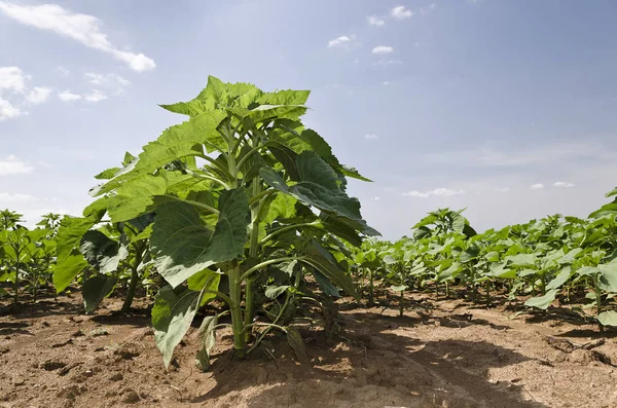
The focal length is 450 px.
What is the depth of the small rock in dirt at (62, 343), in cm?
331.3
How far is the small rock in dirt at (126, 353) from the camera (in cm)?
290.6
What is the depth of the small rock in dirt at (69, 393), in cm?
235.2
